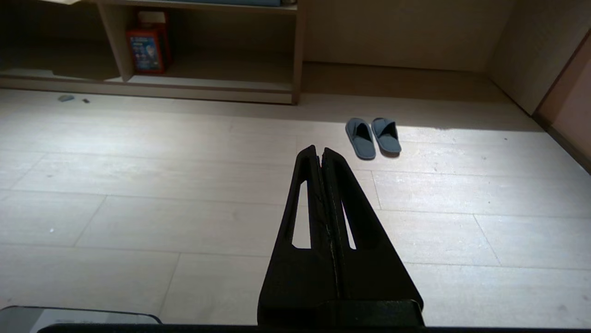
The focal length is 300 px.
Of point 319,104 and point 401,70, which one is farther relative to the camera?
point 401,70

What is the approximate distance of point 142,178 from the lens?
1.035 meters

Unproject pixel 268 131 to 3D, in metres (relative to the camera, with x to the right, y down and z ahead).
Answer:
(-0.124, -0.150, 1.294)

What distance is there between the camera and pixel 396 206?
3.299 ft

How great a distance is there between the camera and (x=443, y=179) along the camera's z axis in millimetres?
1123

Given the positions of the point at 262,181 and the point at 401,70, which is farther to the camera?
the point at 401,70

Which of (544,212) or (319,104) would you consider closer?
(544,212)

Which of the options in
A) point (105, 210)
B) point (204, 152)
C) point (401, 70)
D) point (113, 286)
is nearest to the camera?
point (113, 286)

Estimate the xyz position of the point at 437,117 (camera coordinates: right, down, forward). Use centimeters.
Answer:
(68.6, -23.7, 145.4)

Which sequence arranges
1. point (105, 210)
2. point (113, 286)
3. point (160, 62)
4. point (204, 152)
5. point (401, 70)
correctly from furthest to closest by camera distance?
1. point (401, 70)
2. point (160, 62)
3. point (204, 152)
4. point (105, 210)
5. point (113, 286)

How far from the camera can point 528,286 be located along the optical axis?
0.807 meters

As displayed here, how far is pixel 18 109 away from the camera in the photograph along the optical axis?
130.2 cm

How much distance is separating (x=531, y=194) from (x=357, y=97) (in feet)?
2.818

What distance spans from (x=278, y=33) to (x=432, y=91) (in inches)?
36.69

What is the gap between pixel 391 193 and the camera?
1.051m

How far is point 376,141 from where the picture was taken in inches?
50.54

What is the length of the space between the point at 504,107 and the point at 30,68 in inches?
94.18

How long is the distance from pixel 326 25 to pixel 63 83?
1380mm

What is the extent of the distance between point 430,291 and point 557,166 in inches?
35.14

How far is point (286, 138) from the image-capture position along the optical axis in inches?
49.62

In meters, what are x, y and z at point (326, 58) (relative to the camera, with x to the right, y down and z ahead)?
(0.182, -0.667, 1.850)

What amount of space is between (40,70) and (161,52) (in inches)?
23.23

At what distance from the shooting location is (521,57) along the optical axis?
1565mm
